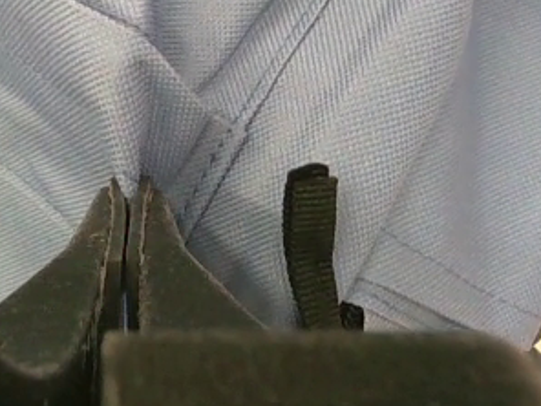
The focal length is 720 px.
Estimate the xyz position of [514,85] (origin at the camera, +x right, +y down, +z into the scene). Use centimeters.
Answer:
(6.1, -3.0, 18.8)

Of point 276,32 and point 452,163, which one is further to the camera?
point 452,163

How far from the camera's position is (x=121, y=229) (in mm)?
119

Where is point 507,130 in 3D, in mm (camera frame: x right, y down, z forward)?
(58, -19, 188)

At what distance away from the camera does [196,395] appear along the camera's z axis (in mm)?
34

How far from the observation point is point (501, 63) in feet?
0.614

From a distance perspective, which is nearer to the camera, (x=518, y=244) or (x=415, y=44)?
(x=415, y=44)

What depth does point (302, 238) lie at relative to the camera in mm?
153

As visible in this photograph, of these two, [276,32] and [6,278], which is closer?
[276,32]

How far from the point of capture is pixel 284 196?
0.501ft

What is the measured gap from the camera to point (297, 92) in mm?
151

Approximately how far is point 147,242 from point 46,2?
0.068 metres

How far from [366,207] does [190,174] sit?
0.038 m

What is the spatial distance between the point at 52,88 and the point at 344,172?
67mm

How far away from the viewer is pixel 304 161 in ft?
0.499

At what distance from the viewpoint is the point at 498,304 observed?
0.186 meters

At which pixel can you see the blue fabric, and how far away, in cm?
(123, 110), 14.4 cm

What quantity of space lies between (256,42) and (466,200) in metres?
0.066
